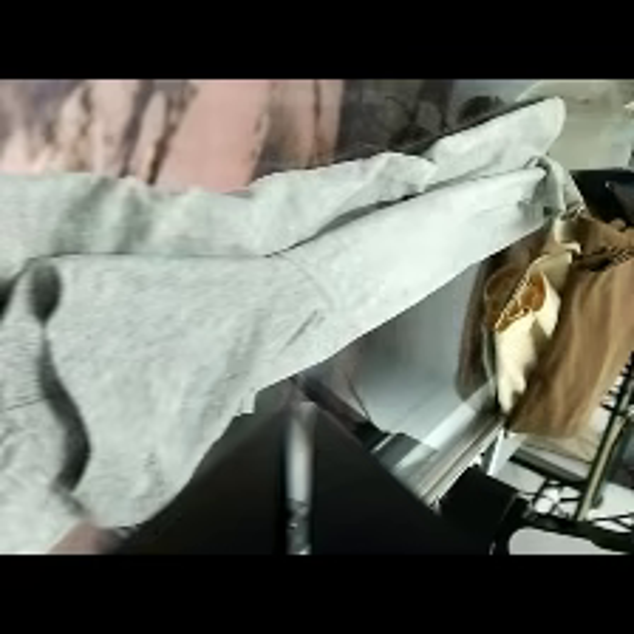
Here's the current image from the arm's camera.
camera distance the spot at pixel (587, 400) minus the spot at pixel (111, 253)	67.3 cm
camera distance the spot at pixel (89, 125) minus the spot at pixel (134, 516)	-9.2 cm
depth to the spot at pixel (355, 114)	43.4 cm
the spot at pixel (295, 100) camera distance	38.1 cm
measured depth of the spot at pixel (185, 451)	38.7 cm
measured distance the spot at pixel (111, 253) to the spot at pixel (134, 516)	15.0 cm
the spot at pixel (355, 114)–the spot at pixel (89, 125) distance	20.5 cm
